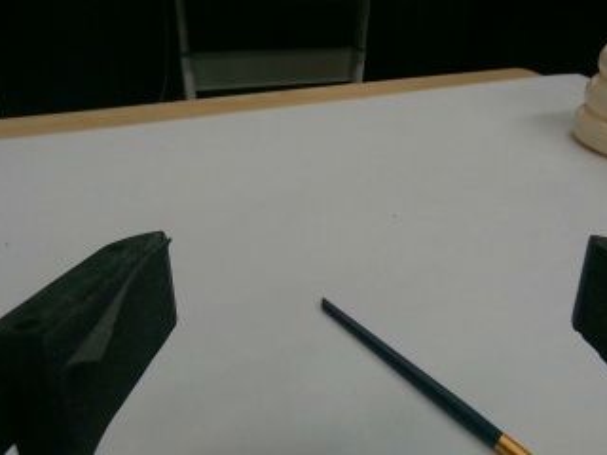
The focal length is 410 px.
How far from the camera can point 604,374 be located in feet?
0.654

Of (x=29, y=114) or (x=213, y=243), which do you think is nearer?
(x=213, y=243)

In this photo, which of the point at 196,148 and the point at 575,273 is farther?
the point at 196,148

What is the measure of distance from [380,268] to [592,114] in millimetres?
306

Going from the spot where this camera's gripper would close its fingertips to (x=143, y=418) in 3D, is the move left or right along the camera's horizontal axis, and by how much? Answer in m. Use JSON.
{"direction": "left", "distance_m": 0.086}

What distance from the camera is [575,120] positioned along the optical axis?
16.09 inches

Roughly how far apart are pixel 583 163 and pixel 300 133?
276mm

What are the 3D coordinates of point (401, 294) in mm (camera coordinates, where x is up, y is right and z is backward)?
(-40, 58, -239)

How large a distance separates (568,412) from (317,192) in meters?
0.213

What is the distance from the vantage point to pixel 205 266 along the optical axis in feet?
0.827

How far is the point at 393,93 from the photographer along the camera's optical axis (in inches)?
21.66

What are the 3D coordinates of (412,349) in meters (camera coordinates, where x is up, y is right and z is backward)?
(-0.063, 0.057, -0.209)

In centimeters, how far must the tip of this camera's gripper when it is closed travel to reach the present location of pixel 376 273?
14.5

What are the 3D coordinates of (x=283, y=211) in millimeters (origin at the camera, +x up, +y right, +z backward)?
(12, -14, -301)

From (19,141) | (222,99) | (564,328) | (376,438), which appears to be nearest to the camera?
(376,438)

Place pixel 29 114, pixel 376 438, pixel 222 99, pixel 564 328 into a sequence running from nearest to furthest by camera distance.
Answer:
1. pixel 376 438
2. pixel 564 328
3. pixel 222 99
4. pixel 29 114

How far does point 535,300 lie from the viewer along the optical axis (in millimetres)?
239

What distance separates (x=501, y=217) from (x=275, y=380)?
0.704 feet

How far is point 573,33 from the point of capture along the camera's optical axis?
962 mm

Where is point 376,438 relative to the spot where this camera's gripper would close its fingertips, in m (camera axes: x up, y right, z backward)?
(-0.083, 0.013, -0.062)

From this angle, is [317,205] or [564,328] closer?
[564,328]

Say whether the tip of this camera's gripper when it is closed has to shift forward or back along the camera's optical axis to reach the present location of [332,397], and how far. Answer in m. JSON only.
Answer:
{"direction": "forward", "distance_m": 0.076}

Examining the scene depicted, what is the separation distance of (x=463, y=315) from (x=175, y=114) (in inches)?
14.78

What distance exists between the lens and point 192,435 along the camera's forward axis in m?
0.175

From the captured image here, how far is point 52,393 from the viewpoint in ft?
0.189

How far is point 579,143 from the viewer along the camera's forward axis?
16.32 inches

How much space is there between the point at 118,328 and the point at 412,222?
25.2 centimetres
